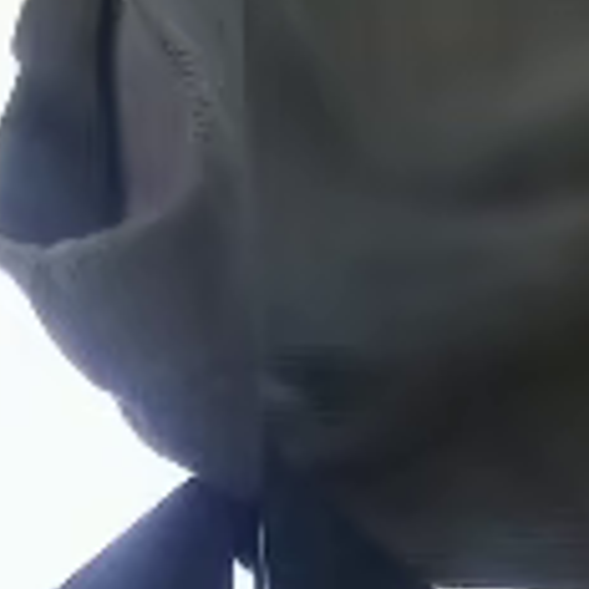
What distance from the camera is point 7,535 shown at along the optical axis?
1.186ft

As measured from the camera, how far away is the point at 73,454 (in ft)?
1.178

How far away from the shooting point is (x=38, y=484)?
0.361 m

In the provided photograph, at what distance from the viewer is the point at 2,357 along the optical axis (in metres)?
0.364

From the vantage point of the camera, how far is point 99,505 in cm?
35.7

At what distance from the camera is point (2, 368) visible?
0.364m

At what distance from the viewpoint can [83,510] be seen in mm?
358

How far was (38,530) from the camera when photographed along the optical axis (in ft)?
1.182

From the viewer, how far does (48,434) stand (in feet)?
1.184
